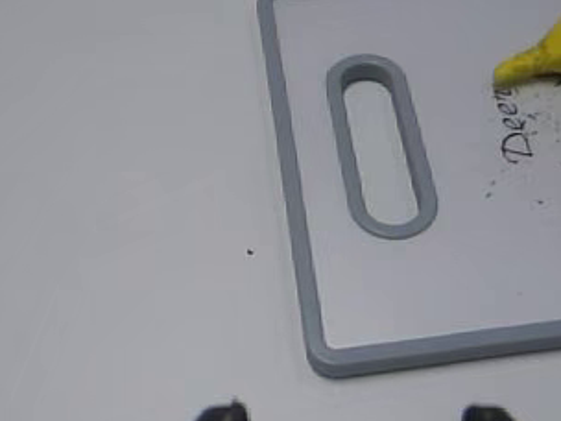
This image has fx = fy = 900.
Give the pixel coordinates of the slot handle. <377, 141>
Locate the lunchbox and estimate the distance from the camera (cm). not in frame
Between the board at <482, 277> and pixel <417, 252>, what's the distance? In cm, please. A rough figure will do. ~3 cm
